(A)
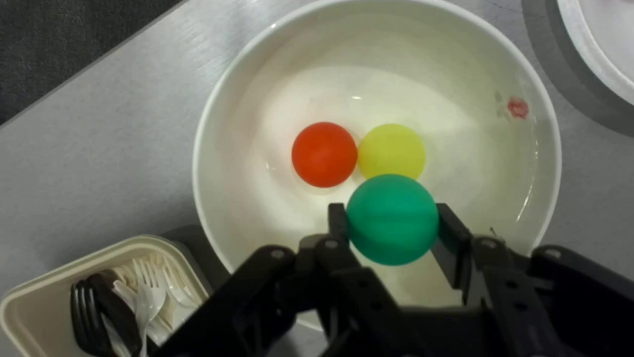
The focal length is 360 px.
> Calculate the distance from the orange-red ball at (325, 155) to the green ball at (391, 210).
~7.1 centimetres
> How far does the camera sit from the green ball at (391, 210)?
Roughly 15.1 centimetres from the viewpoint.
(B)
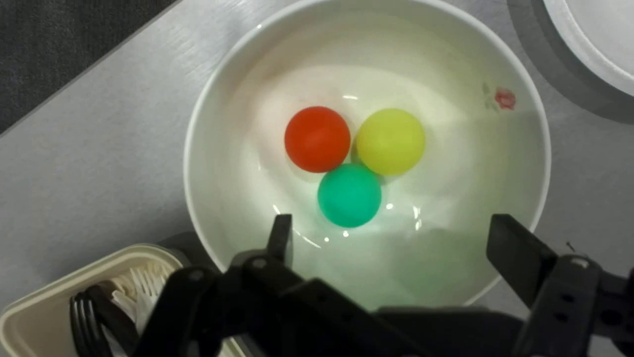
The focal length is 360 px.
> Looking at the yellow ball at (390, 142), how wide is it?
I'd say 4.1 centimetres.
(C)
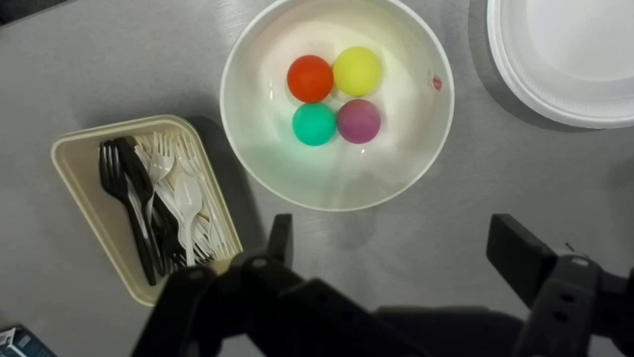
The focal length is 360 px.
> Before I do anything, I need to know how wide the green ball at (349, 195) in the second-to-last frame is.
Close to 3.9 centimetres.
